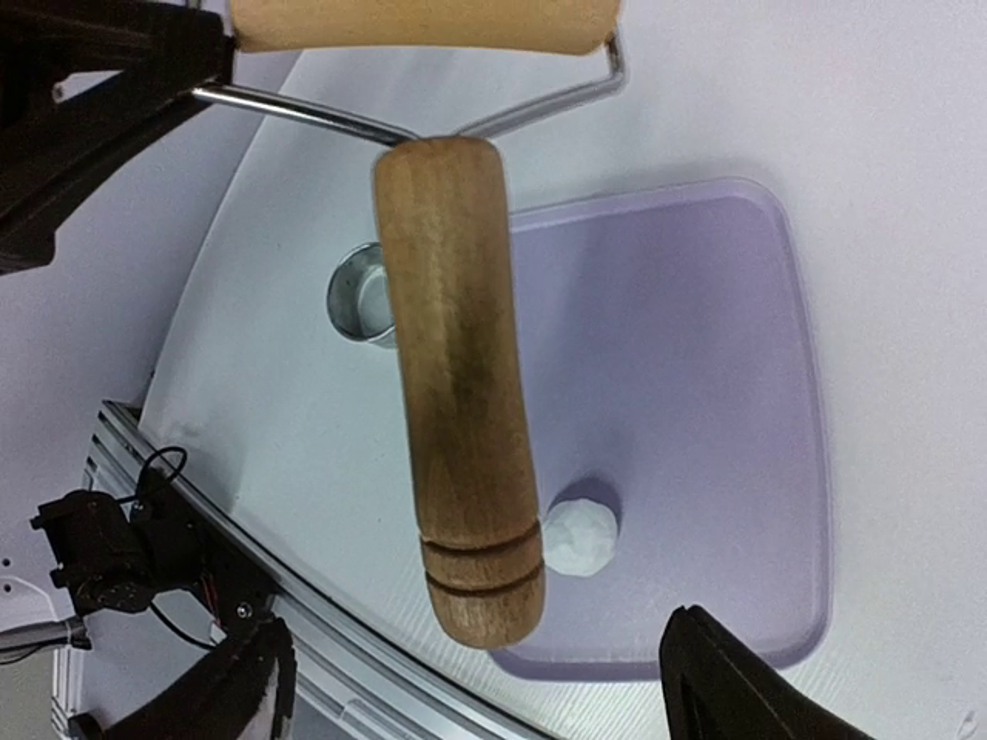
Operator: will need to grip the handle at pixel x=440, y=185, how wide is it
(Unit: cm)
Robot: Roughly 2.3 cm.
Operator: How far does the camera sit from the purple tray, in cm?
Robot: Roughly 31.0 cm.
